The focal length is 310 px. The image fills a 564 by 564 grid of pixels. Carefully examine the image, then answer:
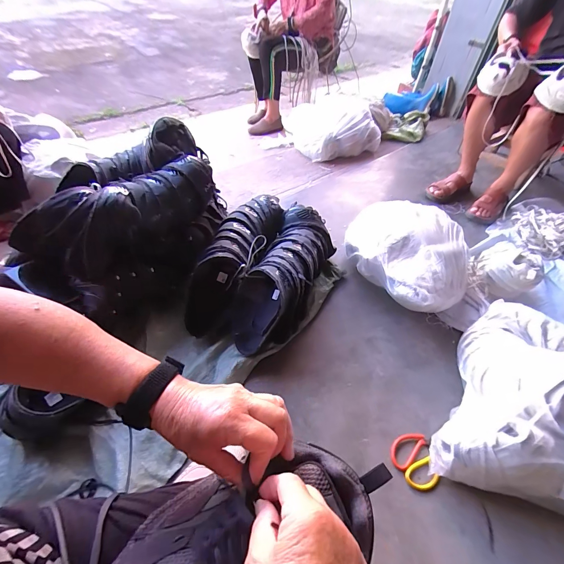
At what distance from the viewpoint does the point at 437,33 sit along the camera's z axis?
1980 millimetres

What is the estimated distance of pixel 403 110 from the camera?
2.110 metres

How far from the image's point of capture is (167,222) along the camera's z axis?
2.793 feet

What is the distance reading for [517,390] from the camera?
62.8 centimetres

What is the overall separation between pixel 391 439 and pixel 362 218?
702 mm

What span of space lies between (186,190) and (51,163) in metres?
0.742

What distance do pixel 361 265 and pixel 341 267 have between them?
0.101 metres

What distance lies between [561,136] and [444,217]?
1.790 ft

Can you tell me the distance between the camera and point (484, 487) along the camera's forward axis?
0.629 meters

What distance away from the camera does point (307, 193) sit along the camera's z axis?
1.392 m

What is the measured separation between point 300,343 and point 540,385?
0.541m

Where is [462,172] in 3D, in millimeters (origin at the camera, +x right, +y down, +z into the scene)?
(810, -492, 1394)

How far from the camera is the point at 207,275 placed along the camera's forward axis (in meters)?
0.878

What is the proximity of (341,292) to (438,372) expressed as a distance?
1.164 feet

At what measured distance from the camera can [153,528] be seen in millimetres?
292

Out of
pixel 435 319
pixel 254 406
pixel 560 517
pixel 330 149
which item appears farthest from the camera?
pixel 330 149

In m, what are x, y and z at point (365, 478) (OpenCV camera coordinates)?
(0.084, 0.197, 0.310)

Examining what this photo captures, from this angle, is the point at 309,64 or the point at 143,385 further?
the point at 309,64

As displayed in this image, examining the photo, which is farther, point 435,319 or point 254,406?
point 435,319

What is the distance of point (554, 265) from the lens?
117.7 centimetres

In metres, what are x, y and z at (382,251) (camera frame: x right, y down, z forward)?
(0.295, -0.091, 0.915)

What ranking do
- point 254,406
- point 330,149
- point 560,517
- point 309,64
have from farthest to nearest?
point 309,64
point 330,149
point 560,517
point 254,406

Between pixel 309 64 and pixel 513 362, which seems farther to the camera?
pixel 309 64
